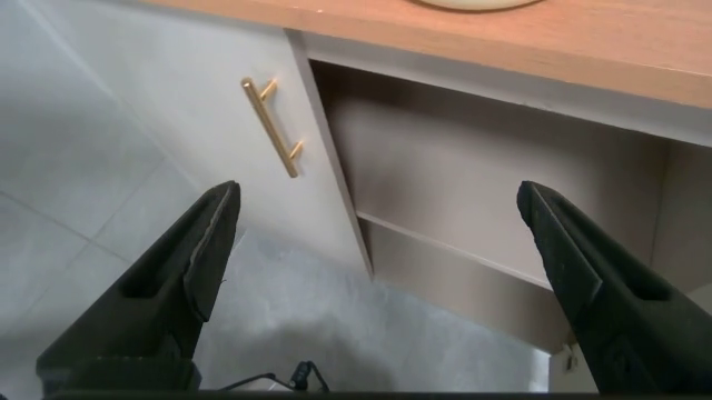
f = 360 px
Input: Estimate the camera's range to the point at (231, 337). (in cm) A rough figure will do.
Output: 94cm
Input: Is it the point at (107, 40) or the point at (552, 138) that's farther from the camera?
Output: The point at (552, 138)
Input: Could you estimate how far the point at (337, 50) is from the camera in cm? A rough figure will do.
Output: 30cm
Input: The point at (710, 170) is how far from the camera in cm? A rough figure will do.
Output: 38cm
